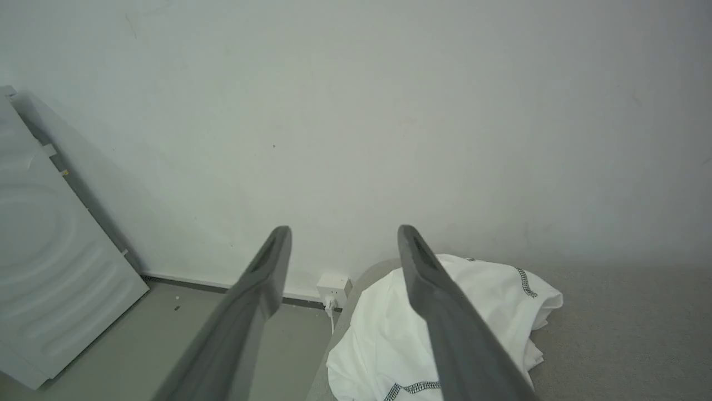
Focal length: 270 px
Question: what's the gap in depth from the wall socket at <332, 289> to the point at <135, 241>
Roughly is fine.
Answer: roughly 343 mm

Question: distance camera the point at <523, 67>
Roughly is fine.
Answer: roughly 397 mm

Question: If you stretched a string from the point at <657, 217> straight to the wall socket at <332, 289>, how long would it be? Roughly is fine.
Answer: roughly 713 mm

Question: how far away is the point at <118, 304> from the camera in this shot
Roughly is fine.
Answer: roughly 1054 mm

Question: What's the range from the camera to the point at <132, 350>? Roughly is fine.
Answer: roughly 923 mm

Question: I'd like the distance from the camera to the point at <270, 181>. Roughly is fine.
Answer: roughly 688 mm

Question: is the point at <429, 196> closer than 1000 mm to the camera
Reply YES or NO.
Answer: YES

